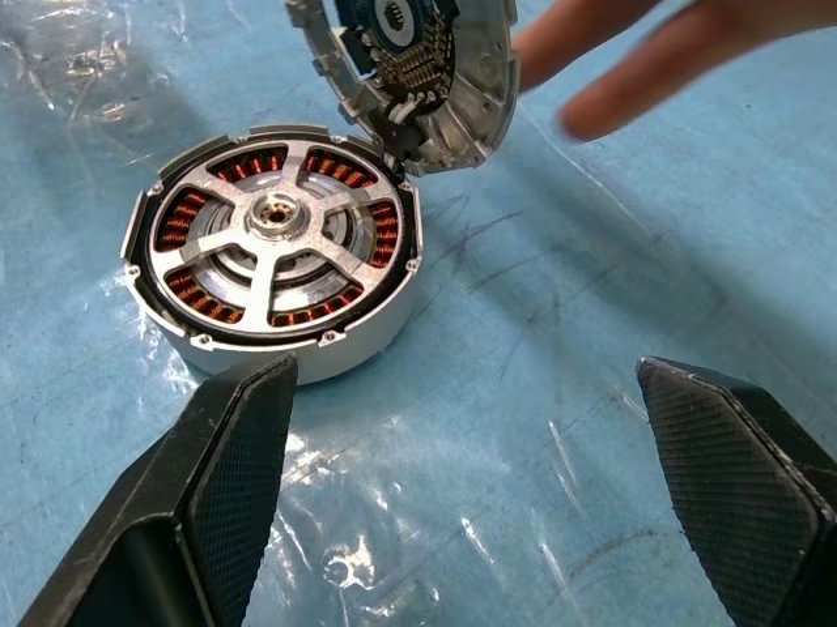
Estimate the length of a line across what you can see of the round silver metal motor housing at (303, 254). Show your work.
True size: about 9.1 cm
Edge pixels: (127, 234), (418, 267)
Size in pixels = sqrt((418 - 127)^2 + (267 - 234)^2) = 293 px
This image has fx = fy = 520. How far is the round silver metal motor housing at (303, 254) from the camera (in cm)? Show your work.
Depth = focal length * true size / size in pixels = 520 * 9.1 / 293 = 16.2 cm
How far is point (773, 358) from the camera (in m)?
0.183
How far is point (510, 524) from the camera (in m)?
0.153
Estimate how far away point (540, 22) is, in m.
0.143
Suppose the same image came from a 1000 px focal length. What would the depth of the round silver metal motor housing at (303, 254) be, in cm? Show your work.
Depth = focal length * true size / size in pixels = 1000 * 9.1 / 293 = 31.1 cm
